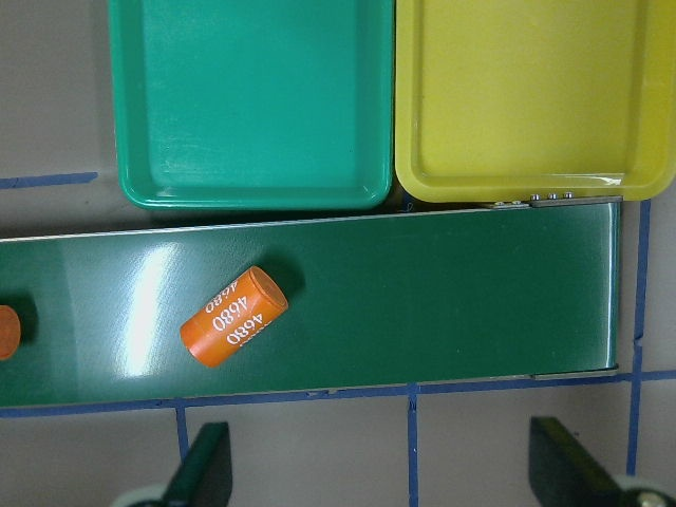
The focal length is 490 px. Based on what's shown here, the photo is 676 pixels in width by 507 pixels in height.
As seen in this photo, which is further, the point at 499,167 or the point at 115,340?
the point at 499,167

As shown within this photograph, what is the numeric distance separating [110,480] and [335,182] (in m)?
0.398

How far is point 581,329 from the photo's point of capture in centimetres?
43.0

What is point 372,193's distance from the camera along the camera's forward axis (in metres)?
0.457

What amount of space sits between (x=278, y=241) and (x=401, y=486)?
30.7cm

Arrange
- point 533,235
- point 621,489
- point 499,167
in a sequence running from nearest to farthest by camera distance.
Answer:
1. point 621,489
2. point 533,235
3. point 499,167

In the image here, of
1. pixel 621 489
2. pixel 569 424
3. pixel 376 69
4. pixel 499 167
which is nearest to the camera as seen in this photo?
pixel 621 489

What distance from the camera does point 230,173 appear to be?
47.4 cm

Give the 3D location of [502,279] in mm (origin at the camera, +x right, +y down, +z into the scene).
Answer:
(140, 22, 425)

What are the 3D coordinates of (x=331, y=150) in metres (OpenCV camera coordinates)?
(-0.009, -0.099, 0.472)

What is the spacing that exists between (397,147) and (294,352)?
8.13 inches

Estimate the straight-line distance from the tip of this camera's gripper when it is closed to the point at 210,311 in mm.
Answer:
272

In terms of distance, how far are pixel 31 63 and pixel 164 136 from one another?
141 millimetres

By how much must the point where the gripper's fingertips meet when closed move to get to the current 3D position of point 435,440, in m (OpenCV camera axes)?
(0.089, 0.141, 0.361)

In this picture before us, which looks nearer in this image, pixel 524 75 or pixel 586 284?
pixel 586 284

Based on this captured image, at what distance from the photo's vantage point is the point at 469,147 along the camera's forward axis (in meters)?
0.473

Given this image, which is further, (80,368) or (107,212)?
(107,212)

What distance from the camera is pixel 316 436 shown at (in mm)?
519

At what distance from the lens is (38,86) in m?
0.461

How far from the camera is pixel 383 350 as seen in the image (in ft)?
1.423

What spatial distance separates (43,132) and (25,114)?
0.023 m

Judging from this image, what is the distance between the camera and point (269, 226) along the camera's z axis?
41.8 cm

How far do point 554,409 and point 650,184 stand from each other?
0.803 feet

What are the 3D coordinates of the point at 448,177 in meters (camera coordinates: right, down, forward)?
(0.104, -0.073, 0.472)

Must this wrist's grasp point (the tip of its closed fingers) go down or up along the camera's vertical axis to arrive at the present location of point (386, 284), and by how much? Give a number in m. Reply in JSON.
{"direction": "up", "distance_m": 0.031}

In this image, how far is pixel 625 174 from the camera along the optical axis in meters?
0.473

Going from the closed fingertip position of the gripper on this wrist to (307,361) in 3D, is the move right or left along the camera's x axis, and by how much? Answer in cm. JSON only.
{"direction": "left", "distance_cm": 4.0}
